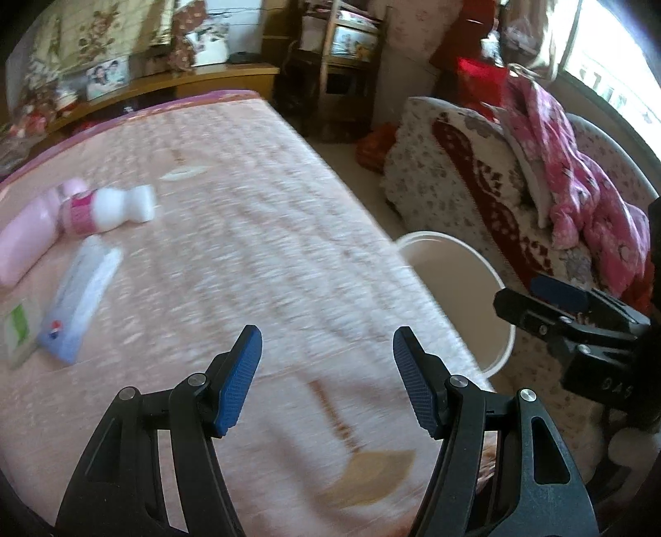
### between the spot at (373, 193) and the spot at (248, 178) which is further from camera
The spot at (373, 193), by depth.

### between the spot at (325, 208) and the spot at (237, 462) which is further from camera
The spot at (325, 208), by depth.

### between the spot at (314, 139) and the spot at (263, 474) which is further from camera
The spot at (314, 139), by depth.

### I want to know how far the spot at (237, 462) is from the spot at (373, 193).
Close to 44.0 inches.

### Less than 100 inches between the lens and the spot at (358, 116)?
yes

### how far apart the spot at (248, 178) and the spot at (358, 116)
Just about 50.4 inches.

